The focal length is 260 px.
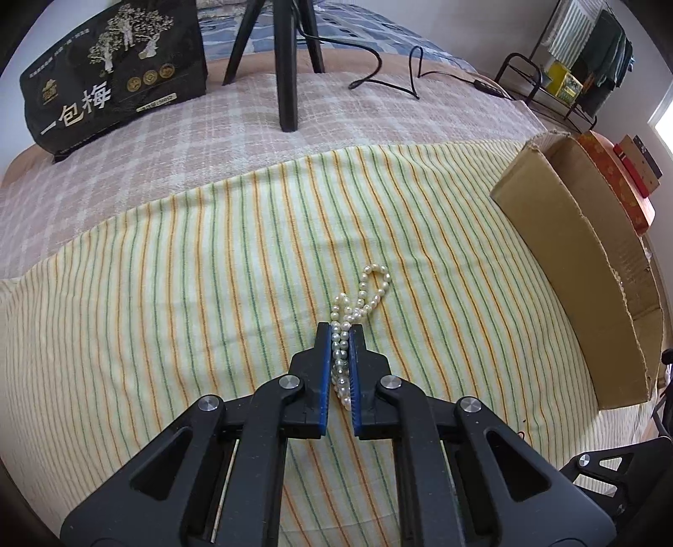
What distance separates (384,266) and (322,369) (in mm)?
73

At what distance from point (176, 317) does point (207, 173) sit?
0.328 ft

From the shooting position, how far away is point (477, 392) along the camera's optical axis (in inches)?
4.62

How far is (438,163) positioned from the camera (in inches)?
7.53

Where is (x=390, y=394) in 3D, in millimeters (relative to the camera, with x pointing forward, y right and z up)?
(73, 16, -40)

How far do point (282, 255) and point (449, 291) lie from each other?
3.83 inches

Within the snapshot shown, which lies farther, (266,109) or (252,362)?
(266,109)

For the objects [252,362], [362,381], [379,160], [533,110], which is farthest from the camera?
[533,110]

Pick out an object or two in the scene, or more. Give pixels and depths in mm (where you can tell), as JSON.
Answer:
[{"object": "black cable", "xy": [396, 86]}, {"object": "pearl necklace", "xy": [358, 307]}, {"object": "striped cloth", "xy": [168, 295], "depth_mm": 117}, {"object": "black printed bag", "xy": [114, 76]}, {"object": "tripod", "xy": [286, 63], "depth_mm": 163}, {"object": "cardboard box", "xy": [581, 269]}]

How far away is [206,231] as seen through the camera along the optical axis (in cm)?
13.6

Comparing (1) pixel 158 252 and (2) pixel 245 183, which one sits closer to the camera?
(1) pixel 158 252

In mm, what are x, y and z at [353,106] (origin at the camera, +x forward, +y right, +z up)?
(216, 16, 153)

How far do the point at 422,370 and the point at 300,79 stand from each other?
294mm

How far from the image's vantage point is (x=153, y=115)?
0.183 m

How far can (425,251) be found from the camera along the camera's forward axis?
5.97 inches

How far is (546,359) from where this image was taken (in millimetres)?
131

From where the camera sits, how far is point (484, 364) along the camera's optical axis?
0.125 m

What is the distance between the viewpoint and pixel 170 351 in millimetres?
105
